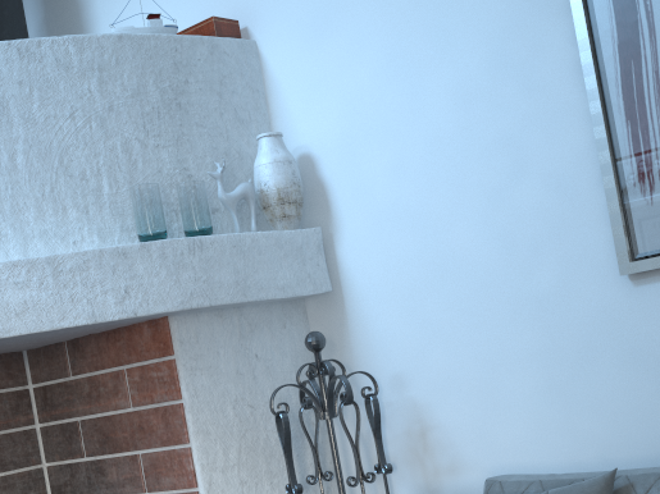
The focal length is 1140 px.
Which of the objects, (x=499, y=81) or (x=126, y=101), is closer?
(x=499, y=81)

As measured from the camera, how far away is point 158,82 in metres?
3.83

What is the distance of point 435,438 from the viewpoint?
12.1 feet

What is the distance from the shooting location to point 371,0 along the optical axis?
12.4 ft

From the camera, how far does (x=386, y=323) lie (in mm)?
3792

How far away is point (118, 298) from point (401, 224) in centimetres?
95

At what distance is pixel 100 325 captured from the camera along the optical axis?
141 inches

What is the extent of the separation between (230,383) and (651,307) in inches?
54.4

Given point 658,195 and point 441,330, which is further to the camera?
point 441,330

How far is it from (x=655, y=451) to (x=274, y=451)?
127 centimetres

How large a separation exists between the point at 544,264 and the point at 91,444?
1681 millimetres

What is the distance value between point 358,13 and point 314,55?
225mm

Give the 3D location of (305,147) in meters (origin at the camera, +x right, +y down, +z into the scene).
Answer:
(-0.08, -0.34, 4.00)

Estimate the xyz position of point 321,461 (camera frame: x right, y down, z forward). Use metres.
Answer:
(-0.03, 0.75, 3.91)

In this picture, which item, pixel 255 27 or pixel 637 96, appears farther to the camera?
pixel 255 27

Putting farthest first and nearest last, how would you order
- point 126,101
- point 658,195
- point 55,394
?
point 55,394
point 126,101
point 658,195

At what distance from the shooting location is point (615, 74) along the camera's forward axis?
3207 millimetres

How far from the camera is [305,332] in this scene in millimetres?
3988

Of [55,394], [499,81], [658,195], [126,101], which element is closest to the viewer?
[658,195]

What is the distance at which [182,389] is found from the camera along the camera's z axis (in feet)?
11.9

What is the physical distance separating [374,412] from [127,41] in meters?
1.45

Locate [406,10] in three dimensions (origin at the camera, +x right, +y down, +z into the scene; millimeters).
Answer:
(247, -751, 3701)

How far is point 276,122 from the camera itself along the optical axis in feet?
13.4
